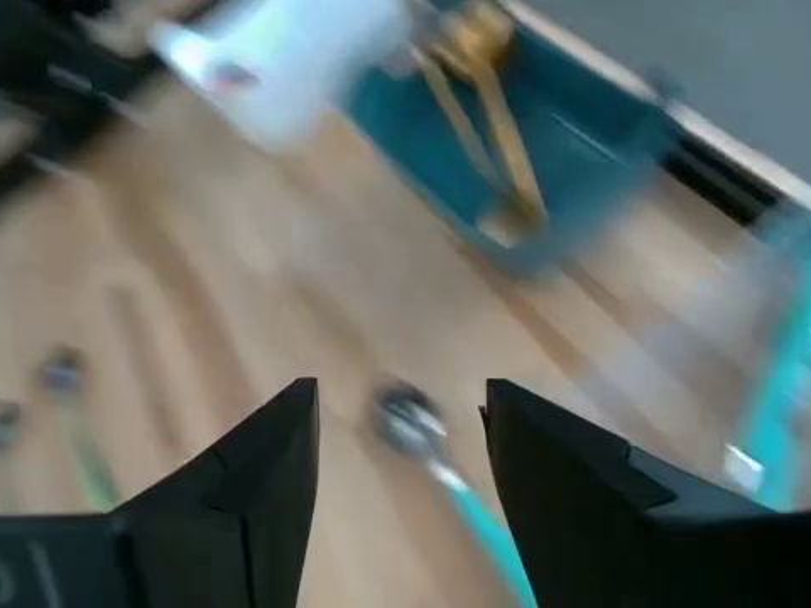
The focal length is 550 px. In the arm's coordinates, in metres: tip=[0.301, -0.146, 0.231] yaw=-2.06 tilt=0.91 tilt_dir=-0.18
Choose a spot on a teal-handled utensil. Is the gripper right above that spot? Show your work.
Teal-handled utensil: at (408, 424)
Where the gripper would land: (533, 527)
Gap right in the image ≈ -0.069 m
Gap up in the image ≈ 0.064 m
Image right, in the arm's axes = (cos(yaw), sin(yaw)) = (cos(-2.06), sin(-2.06)) = (-0.470, -0.883)
Image up, in the arm's axes = (-sin(yaw), cos(yaw)) = (0.883, -0.470)
Move = gap right · image right + gap up · image up = -0.069 · (-0.470, -0.883) + 0.064 · (0.883, -0.470) = (0.089, 0.031) m
New position = tip + move = (0.301, -0.146) + (0.089, 0.031) = (0.390, -0.115) m
Distance to move = √(0.089² + 0.031²) = 0.094 m
Lined up (within 0.02 m)? 0.094 ≥ 0.02, so no
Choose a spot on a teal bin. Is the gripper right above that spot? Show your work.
Teal bin: at (600, 132)
Where the gripper would land: (533, 527)
Gap right in the image ≈ 0.084 m
Gap up in the image ≈ 0.249 m
Image right, in the arm's axes = (cos(yaw), sin(yaw)) = (cos(-2.06), sin(-2.06)) = (-0.470, -0.883)
Image up, in the arm's axes = (-sin(yaw), cos(yaw)) = (0.883, -0.470)
Move = gap right · image right + gap up · image up = 0.084 · (-0.470, -0.883) + 0.249 · (0.883, -0.470) = (0.180, -0.191) m
New position = tip + move = (0.301, -0.146) + (0.180, -0.191) = (0.481, -0.337) m
Distance to move = √(0.180² + (-0.191)²) = 0.262 m
Lined up (within 0.02 m)? 0.262 ≥ 0.02, so no
